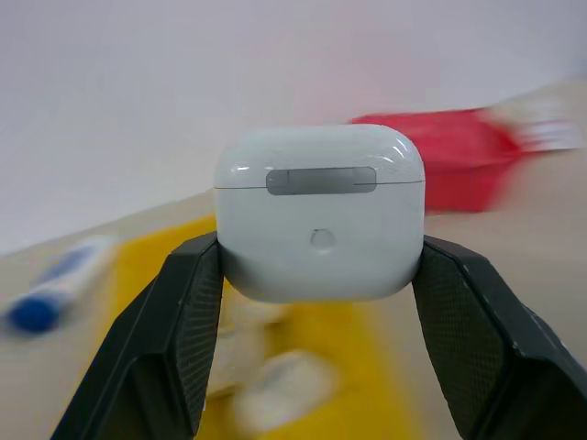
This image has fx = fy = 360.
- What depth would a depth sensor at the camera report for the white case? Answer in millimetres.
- 87 millimetres.
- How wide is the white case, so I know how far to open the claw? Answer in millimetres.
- 51 millimetres.
